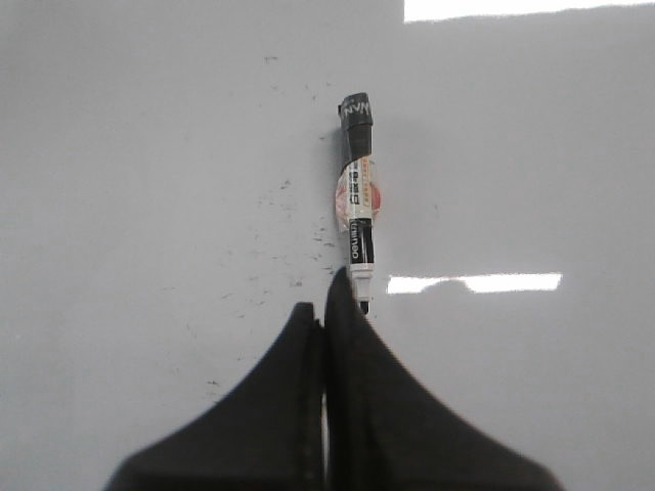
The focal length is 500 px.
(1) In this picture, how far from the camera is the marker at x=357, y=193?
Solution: 31.4 centimetres
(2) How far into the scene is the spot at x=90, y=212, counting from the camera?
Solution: 34.6 centimetres
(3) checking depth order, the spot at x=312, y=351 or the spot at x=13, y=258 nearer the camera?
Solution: The spot at x=312, y=351
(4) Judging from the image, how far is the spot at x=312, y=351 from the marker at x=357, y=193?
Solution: 21.6 centimetres
